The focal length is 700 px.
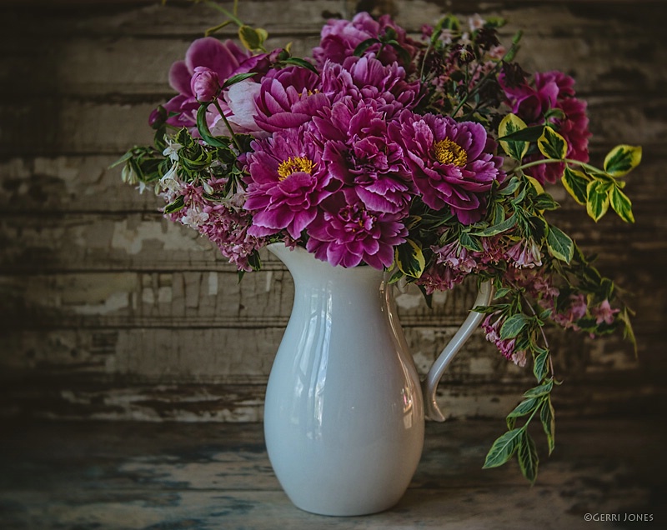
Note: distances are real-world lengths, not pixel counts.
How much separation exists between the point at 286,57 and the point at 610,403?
33.2 inches

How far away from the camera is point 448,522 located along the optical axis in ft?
2.73

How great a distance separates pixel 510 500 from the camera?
89 centimetres

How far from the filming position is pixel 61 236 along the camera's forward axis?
119 centimetres

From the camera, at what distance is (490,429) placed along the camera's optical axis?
1.17m

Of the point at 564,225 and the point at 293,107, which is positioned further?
the point at 564,225

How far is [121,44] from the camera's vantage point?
1.17 meters

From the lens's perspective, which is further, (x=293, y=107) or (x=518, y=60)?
(x=518, y=60)

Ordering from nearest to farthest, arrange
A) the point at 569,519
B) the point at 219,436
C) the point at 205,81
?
the point at 205,81
the point at 569,519
the point at 219,436

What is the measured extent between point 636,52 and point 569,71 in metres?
0.12

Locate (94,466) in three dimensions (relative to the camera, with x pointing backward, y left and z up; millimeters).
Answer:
(-1010, 345, -291)

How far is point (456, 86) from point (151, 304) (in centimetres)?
64

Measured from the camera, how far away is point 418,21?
117 cm

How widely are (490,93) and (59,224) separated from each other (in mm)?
753

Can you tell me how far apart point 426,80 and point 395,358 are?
329mm

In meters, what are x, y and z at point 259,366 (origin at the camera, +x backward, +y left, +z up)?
(-1.20, 0.13, -0.17)

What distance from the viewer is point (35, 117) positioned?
46.4 inches

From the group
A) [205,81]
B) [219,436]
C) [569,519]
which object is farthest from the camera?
[219,436]

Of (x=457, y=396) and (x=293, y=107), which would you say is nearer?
(x=293, y=107)

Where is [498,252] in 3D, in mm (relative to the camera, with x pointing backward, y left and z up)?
(-712, -168, 13)

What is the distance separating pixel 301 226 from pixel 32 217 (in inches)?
28.4

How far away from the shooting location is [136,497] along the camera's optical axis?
2.95 feet

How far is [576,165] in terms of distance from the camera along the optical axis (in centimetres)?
88
